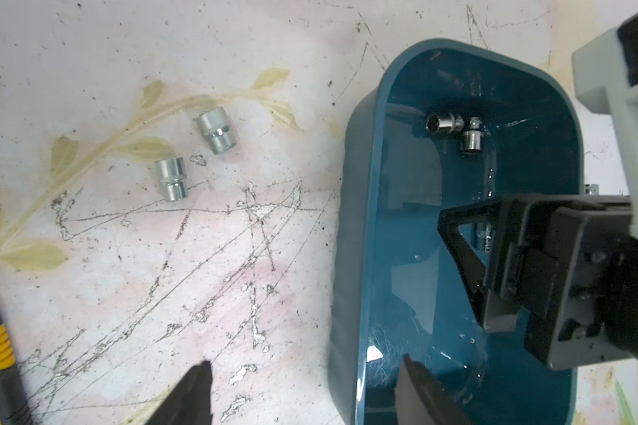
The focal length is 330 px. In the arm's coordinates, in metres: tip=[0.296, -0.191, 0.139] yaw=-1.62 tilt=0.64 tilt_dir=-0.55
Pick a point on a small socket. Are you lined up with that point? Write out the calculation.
Small socket: pixel (213, 122)
Where the gripper would land if lowered vertically: (242, 298)
Gap right in the picture ~ -0.021 m
Gap up in the picture ~ 0.100 m
Picture right, in the arm's axes = (cos(yaw), sin(yaw)) = (cos(-1.62), sin(-1.62)) = (-0.049, -0.999)
Picture up, in the arm's axes = (-sin(yaw), cos(yaw)) = (0.999, -0.049)
Move = gap right * picture right + gap up * picture up = -0.021 * (-0.049, -0.999) + 0.100 * (0.999, -0.049) = (0.101, 0.016) m
New position = tip + move = (0.296, -0.191) + (0.101, 0.016) = (0.397, -0.175) m
Length of the move = sqrt(0.101**2 + 0.016**2) = 0.102 m
Lined up (within 0.02 m)? 0.102 >= 0.02, so no
